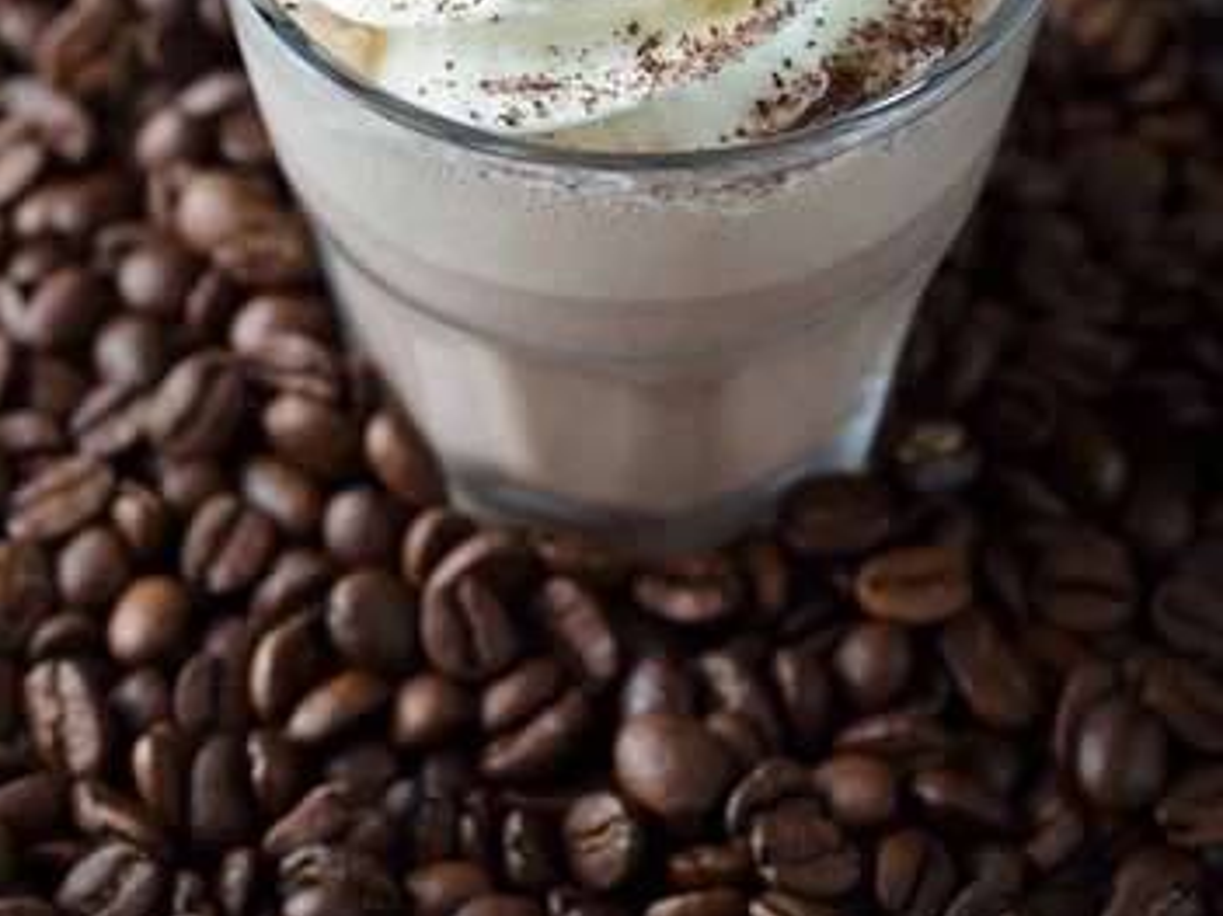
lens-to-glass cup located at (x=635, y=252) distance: 29.8 centimeters
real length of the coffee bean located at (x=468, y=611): 1.4 centimeters
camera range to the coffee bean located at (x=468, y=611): 33.8 centimeters
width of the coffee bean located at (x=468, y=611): 0.9 centimeters
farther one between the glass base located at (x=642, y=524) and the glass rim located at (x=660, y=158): The glass base
